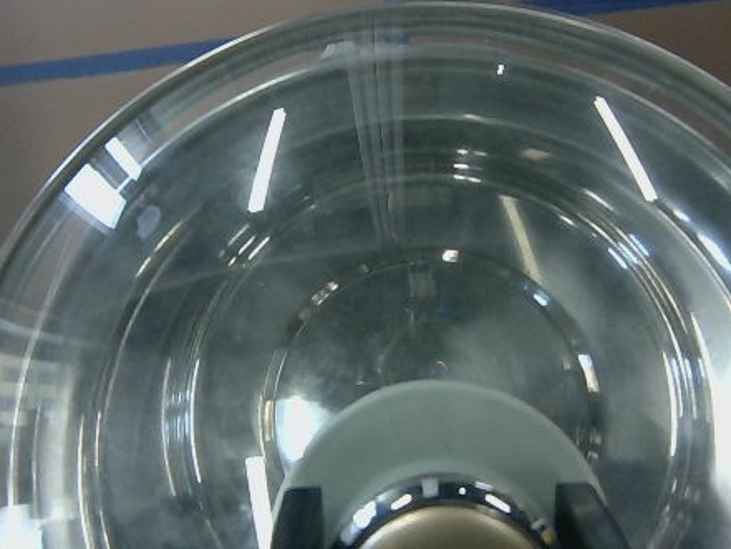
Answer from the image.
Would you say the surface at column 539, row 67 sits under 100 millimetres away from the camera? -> No
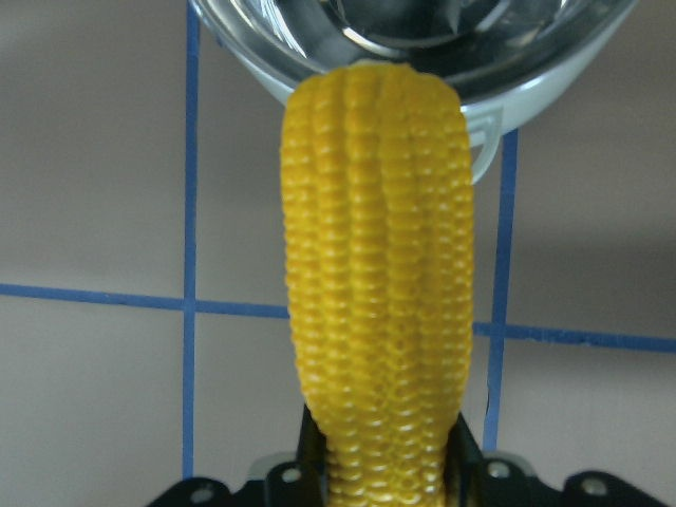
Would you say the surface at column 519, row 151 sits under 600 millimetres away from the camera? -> Yes
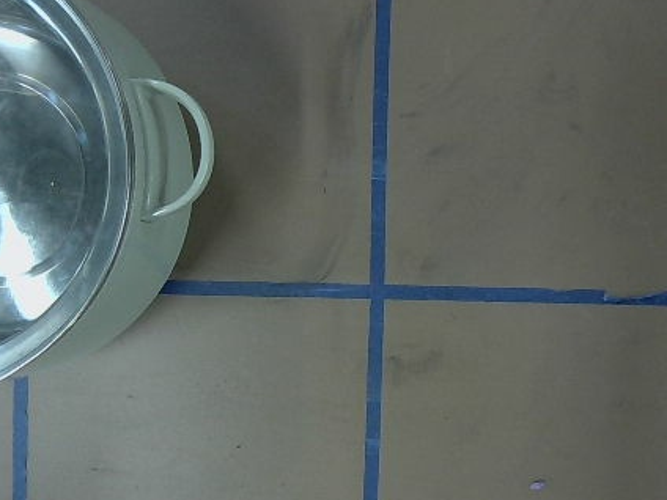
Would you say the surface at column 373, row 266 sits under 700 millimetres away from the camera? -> Yes
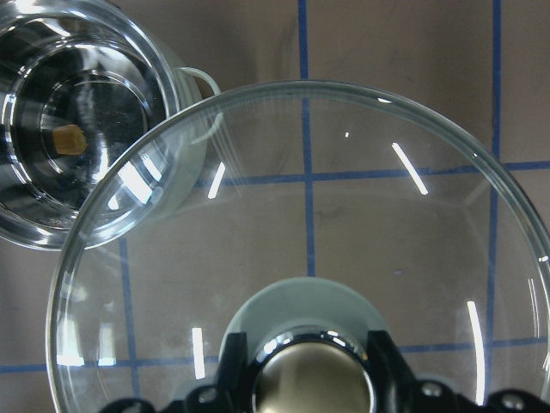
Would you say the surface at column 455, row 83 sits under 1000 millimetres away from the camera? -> Yes
